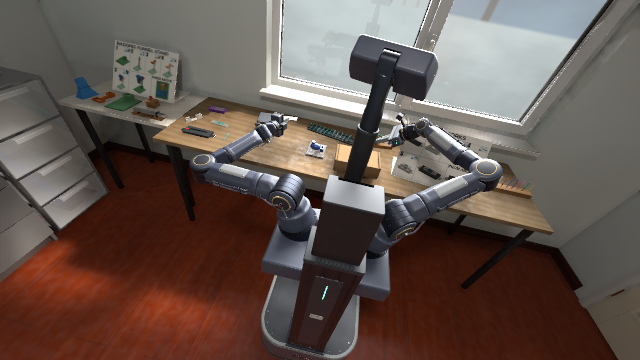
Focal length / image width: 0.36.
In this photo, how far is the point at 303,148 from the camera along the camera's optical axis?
4.623 feet

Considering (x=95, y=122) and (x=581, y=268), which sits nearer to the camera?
(x=581, y=268)

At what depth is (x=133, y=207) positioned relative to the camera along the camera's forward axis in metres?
1.81

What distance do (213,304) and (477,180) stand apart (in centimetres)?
146.9

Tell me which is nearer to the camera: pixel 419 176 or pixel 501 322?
pixel 419 176

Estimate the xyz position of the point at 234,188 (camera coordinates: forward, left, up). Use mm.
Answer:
(896, 313, -31)

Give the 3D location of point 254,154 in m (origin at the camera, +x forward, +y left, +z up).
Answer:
(1.301, 0.349, 0.136)

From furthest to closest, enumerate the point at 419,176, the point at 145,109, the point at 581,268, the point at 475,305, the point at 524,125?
the point at 581,268 > the point at 475,305 > the point at 524,125 > the point at 145,109 > the point at 419,176

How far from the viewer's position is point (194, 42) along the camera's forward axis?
4.960 feet

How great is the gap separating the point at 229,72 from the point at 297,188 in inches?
45.47

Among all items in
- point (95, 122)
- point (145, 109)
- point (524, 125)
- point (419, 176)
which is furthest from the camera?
point (95, 122)

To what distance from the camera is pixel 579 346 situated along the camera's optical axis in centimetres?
153.4

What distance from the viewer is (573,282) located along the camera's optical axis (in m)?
1.84

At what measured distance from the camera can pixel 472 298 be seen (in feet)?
5.48

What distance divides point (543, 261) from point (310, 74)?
310.0 centimetres

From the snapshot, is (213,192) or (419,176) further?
(213,192)

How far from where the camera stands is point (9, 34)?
4.710 ft

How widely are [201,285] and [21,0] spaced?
200.5 centimetres

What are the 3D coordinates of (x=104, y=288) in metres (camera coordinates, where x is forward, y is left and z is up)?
(1.385, 1.222, -0.615)

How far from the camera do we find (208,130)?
1.38 m

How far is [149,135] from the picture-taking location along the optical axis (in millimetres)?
2068

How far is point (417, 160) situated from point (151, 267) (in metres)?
1.70

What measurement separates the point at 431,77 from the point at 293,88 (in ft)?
4.33
